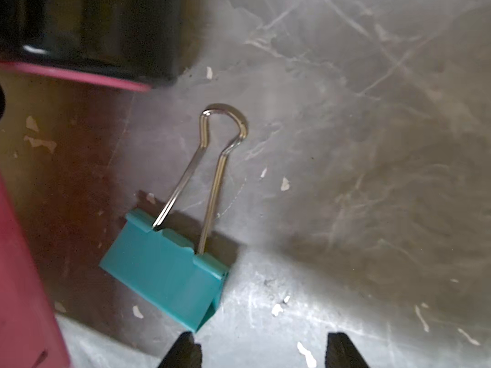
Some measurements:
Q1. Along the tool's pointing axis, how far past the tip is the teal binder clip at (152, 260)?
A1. About 1.5 in.

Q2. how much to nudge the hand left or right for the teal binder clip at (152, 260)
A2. Left by 1.8 in.

